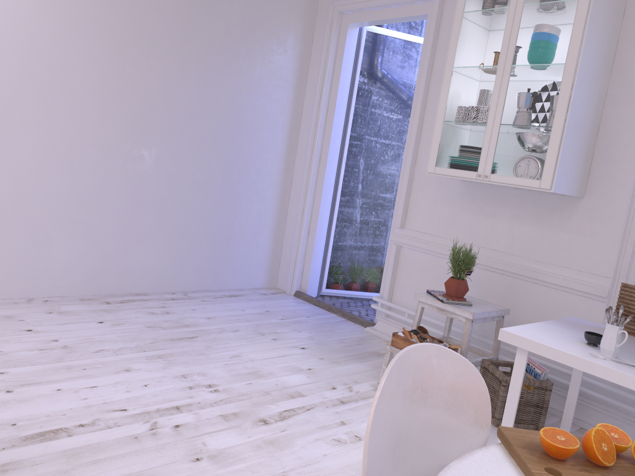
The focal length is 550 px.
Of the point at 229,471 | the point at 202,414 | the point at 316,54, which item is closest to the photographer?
the point at 229,471

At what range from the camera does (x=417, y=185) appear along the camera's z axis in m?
3.98

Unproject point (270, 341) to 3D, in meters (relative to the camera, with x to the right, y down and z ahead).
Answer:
(-0.31, 0.68, 3.63)

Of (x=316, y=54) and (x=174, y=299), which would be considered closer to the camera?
(x=174, y=299)

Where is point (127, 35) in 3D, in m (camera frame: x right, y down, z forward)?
(-1.32, -1.41, 3.82)

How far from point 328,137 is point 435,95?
3.81 feet

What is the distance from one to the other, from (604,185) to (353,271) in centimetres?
250

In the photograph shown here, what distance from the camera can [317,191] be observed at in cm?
484

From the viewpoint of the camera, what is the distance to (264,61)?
4.59 meters

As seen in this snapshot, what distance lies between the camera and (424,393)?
1.22 meters

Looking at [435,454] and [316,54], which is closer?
[435,454]

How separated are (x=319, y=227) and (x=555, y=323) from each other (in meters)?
2.54

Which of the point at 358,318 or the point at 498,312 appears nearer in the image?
the point at 498,312

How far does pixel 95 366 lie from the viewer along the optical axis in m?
2.82

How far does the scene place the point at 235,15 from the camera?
4.33m

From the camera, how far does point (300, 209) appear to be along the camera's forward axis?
488 cm

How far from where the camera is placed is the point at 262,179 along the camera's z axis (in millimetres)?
4812

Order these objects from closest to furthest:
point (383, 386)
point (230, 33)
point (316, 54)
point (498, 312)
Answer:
point (383, 386) < point (498, 312) < point (230, 33) < point (316, 54)

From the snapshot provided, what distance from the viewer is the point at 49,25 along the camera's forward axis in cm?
349

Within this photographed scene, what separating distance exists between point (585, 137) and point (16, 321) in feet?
11.2

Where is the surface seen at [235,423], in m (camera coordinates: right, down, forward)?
(-0.37, 0.83, 2.46)

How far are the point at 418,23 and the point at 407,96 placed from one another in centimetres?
95

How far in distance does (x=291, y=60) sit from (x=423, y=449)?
13.4 feet
